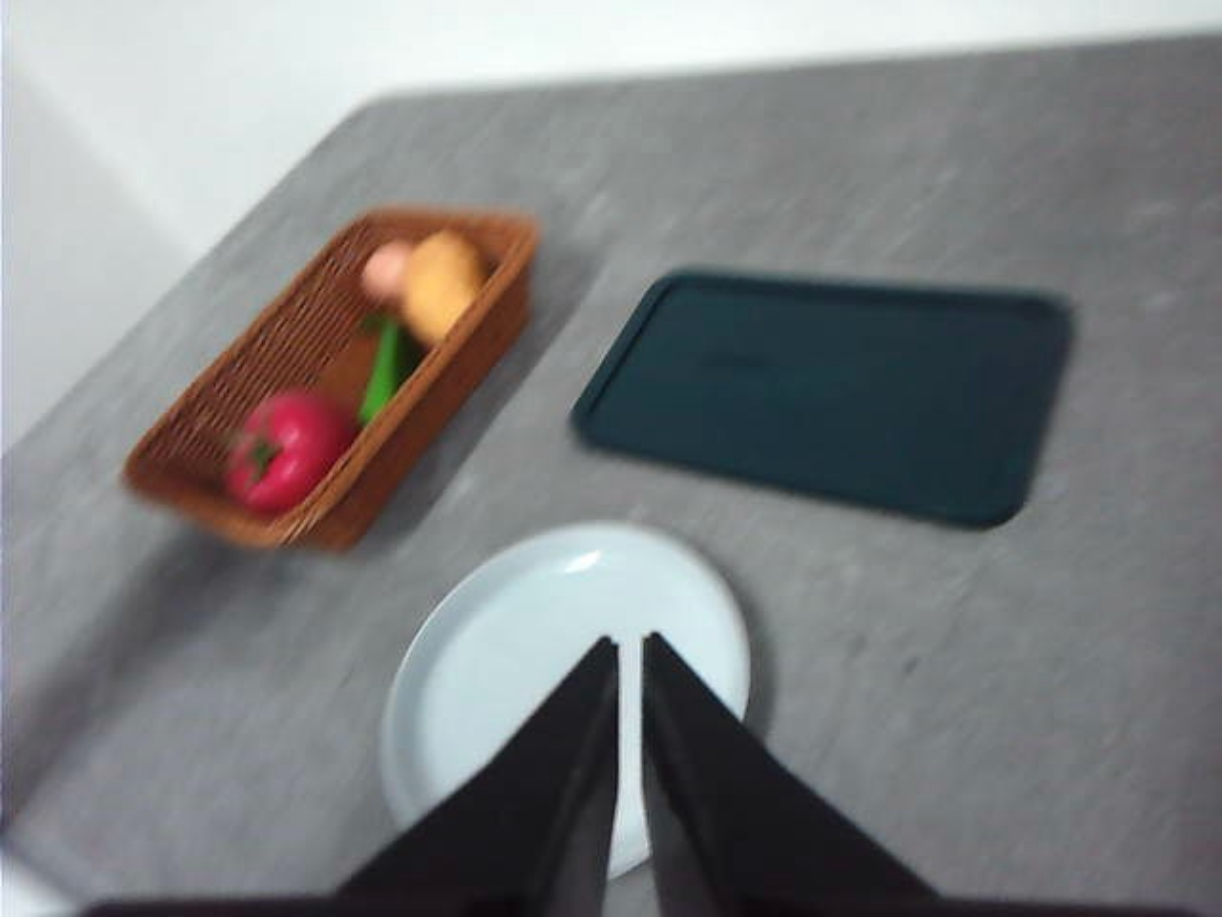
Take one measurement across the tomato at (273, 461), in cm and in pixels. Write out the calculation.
Real size ≈ 8.1 cm
Edges: (240, 502), (325, 398)
Size in pixels = √((325 − 240)² + (502 − 398)²) = 134 px
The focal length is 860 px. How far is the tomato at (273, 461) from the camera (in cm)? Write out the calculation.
Depth = focal length × real size ÷ size in pixels = 860 × 8.1 ÷ 134 = 52.0 cm
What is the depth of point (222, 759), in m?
0.473
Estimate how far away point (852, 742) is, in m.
0.371
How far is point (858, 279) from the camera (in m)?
0.547
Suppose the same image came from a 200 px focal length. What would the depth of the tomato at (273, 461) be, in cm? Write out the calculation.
Depth = focal length × real size ÷ size in pixels = 200 × 8.1 ÷ 134 = 12.1 cm
